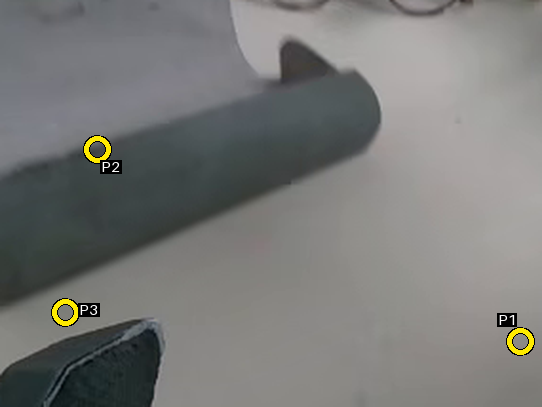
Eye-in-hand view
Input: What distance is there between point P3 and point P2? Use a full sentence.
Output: The estimated distance from point P2 to point P3 is 5.0 cm.
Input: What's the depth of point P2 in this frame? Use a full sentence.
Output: From the lens, point P2 is about 23.5 cm away.
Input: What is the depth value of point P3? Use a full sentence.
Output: Judging by eye, point P3 is 22.4 cm from the camera.
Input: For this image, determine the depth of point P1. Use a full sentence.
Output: The scene depth at point P1 is 22.5 cm.
